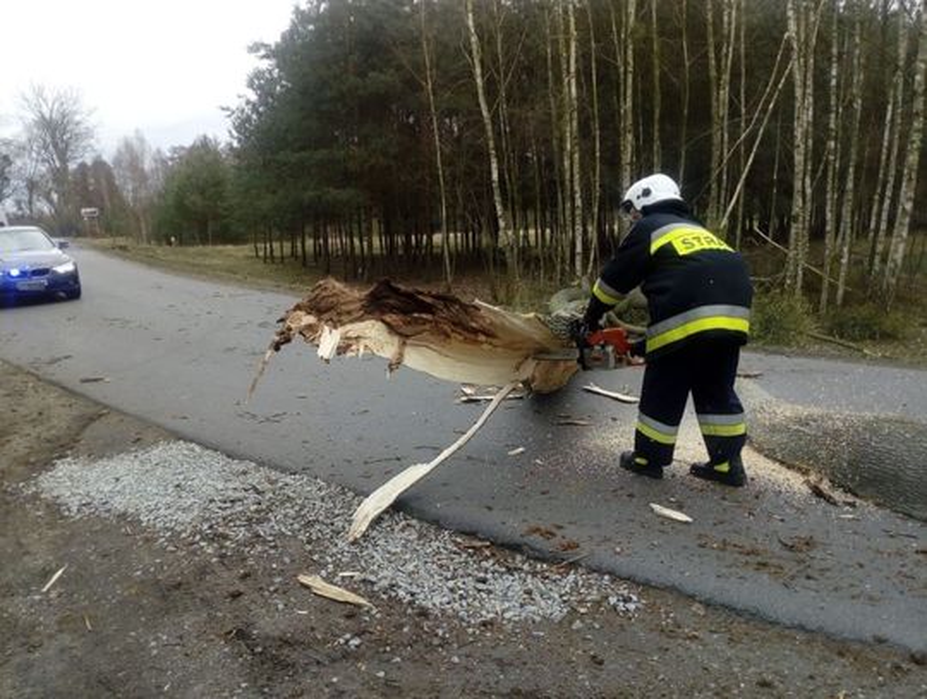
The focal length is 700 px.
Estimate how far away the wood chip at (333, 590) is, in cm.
327.3
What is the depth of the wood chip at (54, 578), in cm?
354.2
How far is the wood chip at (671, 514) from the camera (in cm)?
392.4
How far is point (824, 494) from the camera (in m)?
4.096
